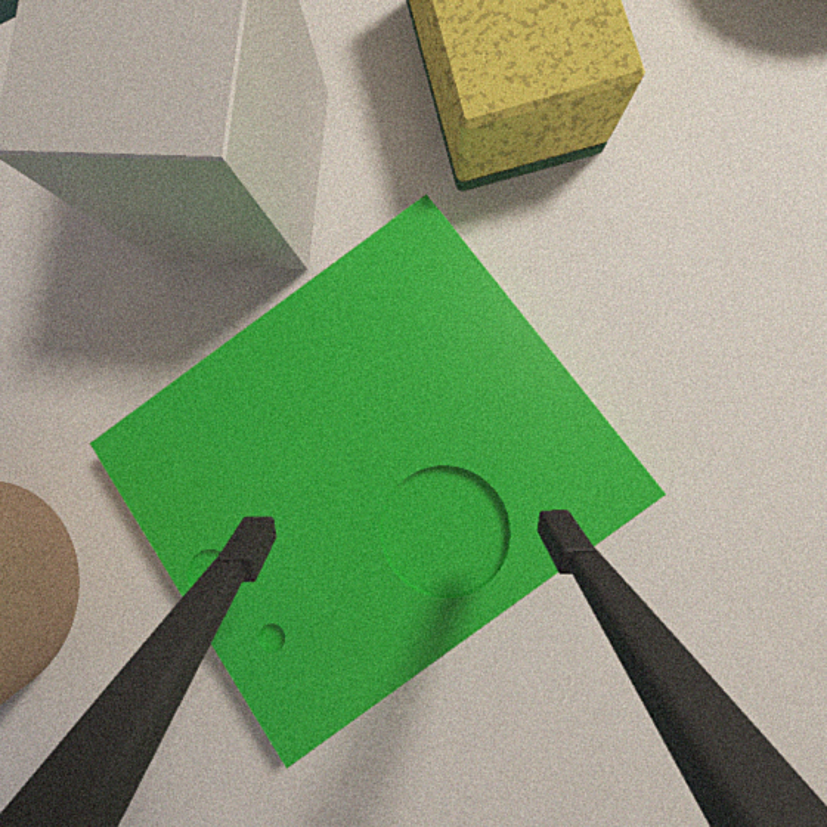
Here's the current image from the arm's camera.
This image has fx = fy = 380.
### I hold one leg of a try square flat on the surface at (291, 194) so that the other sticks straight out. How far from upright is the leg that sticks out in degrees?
90

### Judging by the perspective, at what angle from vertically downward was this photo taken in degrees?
6

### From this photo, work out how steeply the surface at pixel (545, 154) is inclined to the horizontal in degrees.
87

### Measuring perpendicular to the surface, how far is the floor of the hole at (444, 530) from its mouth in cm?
0.4

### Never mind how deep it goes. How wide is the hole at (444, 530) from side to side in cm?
5.1

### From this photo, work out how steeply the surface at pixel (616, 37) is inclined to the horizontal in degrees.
0

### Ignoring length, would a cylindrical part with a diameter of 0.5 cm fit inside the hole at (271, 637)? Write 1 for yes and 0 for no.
1

